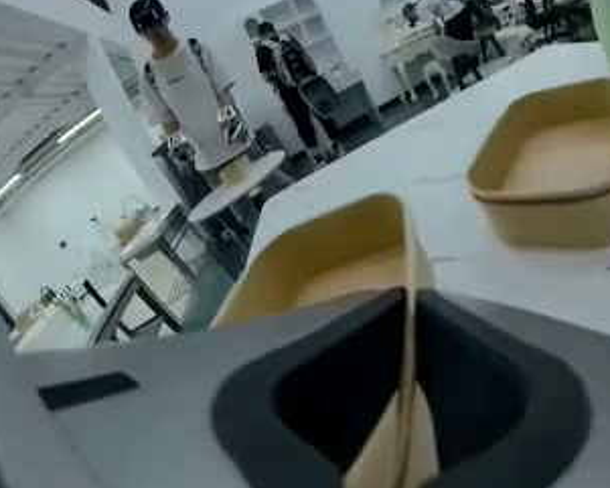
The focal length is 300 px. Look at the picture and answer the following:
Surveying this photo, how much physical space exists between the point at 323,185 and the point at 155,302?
205.2cm

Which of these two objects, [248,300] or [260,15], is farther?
[260,15]

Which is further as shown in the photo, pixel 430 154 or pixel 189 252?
pixel 189 252

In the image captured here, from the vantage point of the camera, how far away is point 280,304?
20.3 centimetres

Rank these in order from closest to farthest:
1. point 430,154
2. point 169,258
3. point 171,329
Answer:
point 430,154 < point 171,329 < point 169,258

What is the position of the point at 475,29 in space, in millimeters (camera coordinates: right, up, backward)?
(1554, 2040, -2100)

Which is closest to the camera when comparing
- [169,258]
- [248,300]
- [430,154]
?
[248,300]

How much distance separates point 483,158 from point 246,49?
12.147 feet

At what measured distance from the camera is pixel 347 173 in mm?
491

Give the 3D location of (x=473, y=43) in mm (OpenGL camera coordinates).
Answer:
(1084, 1334, -1522)

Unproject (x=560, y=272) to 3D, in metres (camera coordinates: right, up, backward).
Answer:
(0.149, -0.029, -0.148)

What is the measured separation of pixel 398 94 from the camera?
349.0cm

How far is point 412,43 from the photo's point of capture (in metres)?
3.031

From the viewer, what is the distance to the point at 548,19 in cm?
190.8

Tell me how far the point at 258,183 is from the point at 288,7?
9.939ft

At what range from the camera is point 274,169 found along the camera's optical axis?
1.257 meters

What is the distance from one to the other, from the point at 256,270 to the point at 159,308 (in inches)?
89.74

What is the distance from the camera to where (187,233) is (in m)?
3.137

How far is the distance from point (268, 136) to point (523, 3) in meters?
3.497

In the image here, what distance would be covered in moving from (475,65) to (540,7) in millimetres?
2383

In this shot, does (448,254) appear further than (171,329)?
No

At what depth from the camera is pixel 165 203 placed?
120.51 inches

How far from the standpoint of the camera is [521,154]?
0.716 ft
